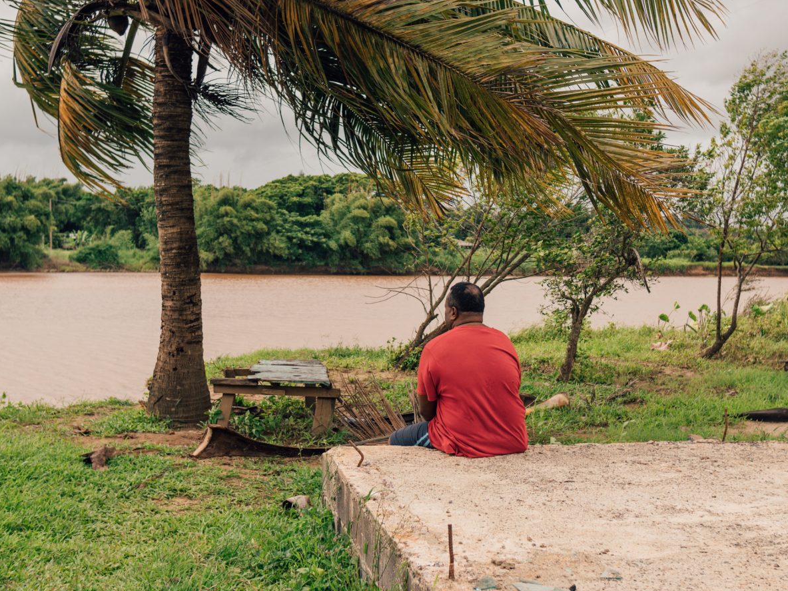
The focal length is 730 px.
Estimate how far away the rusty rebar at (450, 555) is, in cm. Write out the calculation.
Edges: (450, 523), (451, 579)
Physical span ≈ 18.9 cm
Apparent span = √((451 − 450)² + (579 − 523)²) = 56 px
Distance from the camera = focal length × physical span / apparent span = 730 × 18.9 / 56 = 246.4 cm
